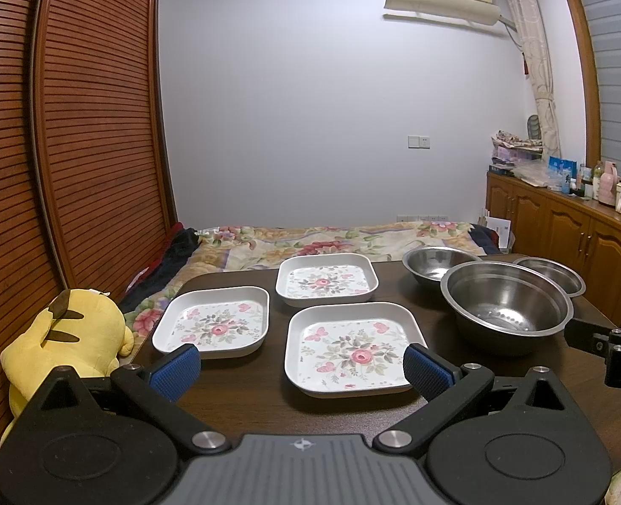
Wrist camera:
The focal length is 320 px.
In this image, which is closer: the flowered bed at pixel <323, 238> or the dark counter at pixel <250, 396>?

The dark counter

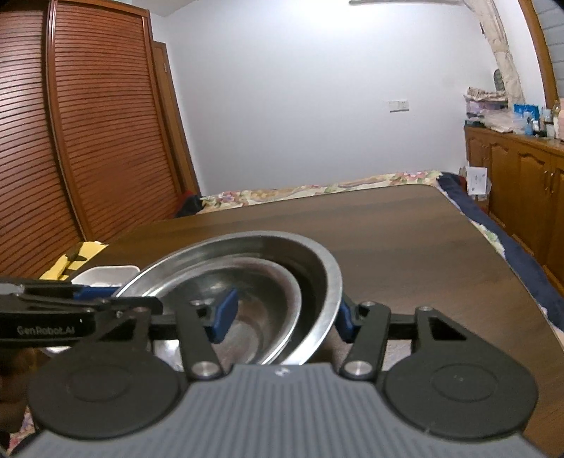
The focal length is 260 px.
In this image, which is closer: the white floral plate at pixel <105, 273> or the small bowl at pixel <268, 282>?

The small bowl

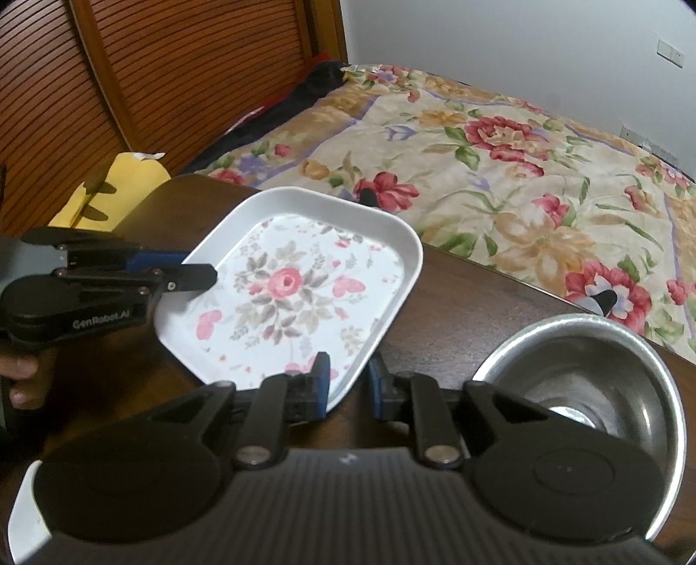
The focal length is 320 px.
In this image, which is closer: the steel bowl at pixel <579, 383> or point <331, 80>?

The steel bowl at pixel <579, 383>

